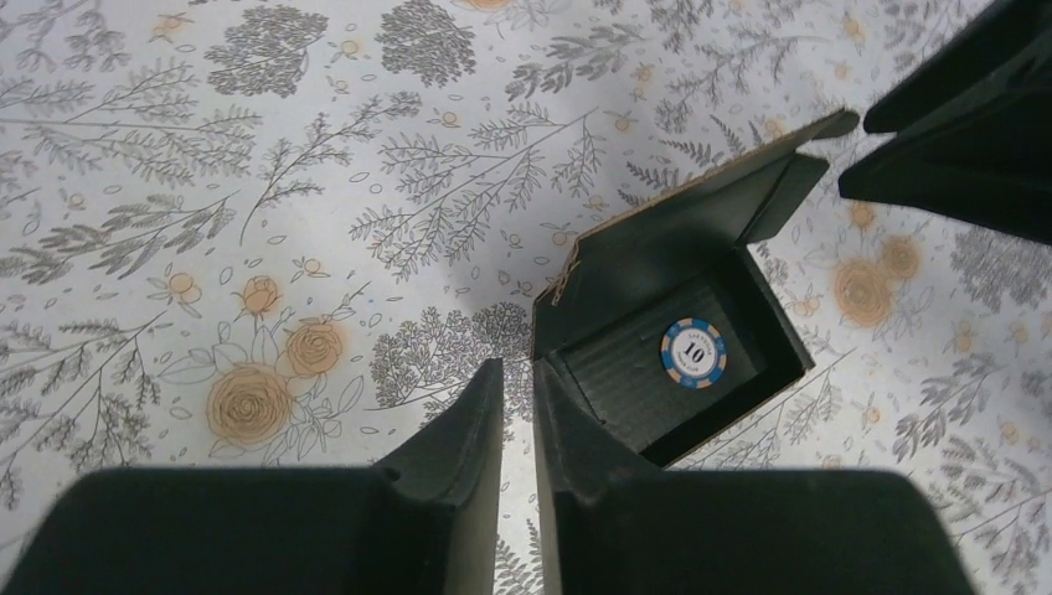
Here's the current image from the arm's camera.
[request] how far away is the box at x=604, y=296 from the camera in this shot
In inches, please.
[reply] Looks like 9.5 in.
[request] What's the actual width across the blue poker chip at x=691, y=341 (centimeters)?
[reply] The blue poker chip at x=691, y=341: about 4.0 cm.
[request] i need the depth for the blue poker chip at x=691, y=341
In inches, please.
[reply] The camera is 12.0 in from the blue poker chip at x=691, y=341.
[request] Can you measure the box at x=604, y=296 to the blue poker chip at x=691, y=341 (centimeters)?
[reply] It comes to 9.0 cm.
